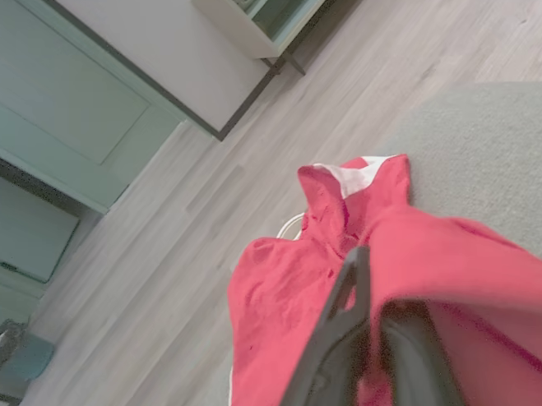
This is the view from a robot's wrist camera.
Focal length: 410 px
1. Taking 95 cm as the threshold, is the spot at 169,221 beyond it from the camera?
Yes.
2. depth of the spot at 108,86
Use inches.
I'd say 115.5 in.
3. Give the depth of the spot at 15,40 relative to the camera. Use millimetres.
The camera is 2715 mm from the spot at 15,40.
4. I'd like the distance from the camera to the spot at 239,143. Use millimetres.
Looks like 2041 mm.
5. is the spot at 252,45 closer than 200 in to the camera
Yes.
